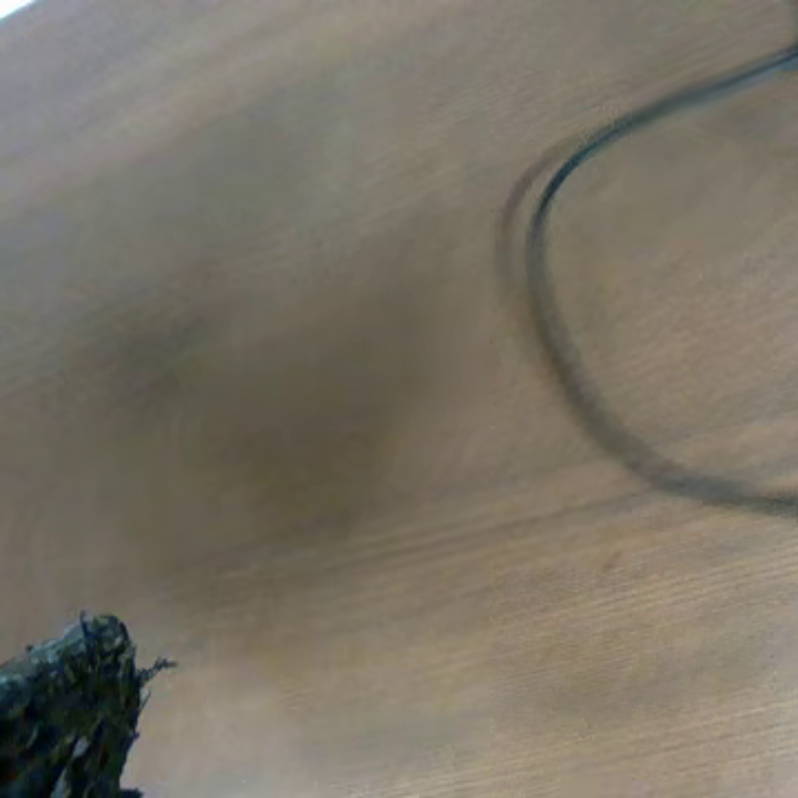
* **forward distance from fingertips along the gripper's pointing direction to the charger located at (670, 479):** 6.5 inches
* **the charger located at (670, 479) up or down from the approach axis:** down
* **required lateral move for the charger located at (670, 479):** right
